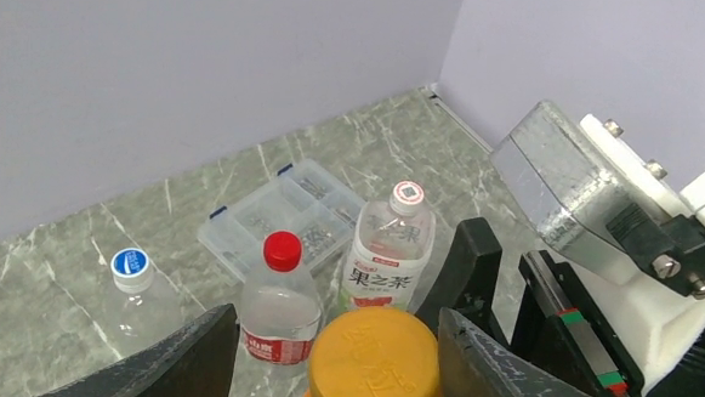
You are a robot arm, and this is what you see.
### Would a sideways shift to the camera's right take the gripper toward or away from the red cap seen at <283, 248>?
away from

### Printed on a clear overhead transparency and flipped over, which side of the red cap seen at <283, 248> would the white-labelled bottle seen at <143, 311> show up on, right or left?
right

### Would shifting the gripper to the right, as the camera sees it, shrink its sideways misalignment with the white-labelled bottle seen at <143, 311>?
no

